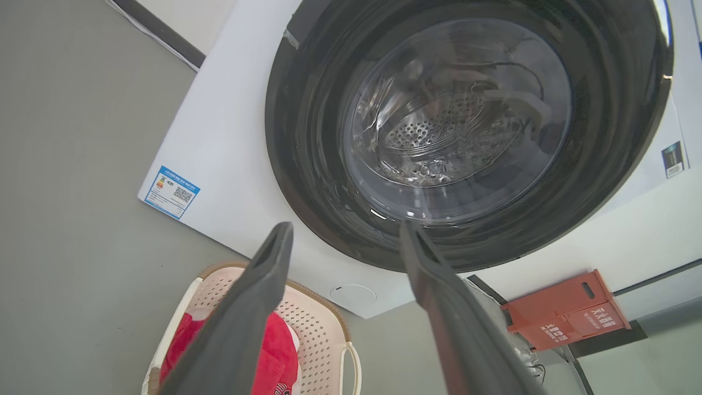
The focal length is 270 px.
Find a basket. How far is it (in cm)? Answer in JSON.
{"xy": [318, 328], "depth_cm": 51.3}
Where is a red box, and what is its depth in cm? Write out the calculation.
Position in the image: (565, 310)
Endpoints: (516, 333), (613, 299)
Apparent size = sqrt((613 - 516)^2 + (333 - 299)^2) = 103 px
Real size: about 41.1 cm
Distance = focal length * real size / apparent size = 270 * 41.1 / 103 = 107.7 cm
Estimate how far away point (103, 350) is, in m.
0.345
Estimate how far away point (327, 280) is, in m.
0.589
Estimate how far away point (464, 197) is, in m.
0.447
